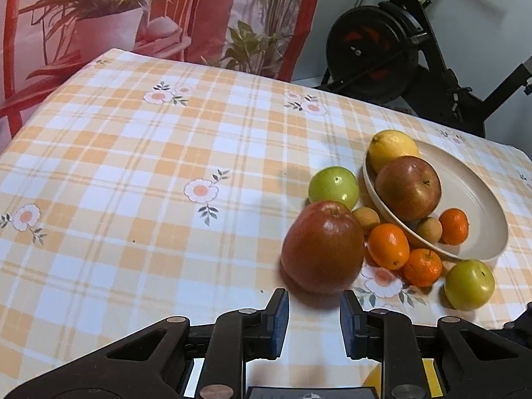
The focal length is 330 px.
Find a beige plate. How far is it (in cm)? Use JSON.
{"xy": [465, 191], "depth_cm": 40.0}
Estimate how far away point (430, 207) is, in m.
0.288
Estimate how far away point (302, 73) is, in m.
1.571
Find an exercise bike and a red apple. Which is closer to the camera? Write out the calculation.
Exercise bike: pixel (375, 43), depth ≈ 125.0 cm
Red apple: pixel (322, 252), depth ≈ 21.4 cm
Compare the depths: 21.4 < 125.0
Answer: red apple
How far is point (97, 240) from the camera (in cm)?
21.3
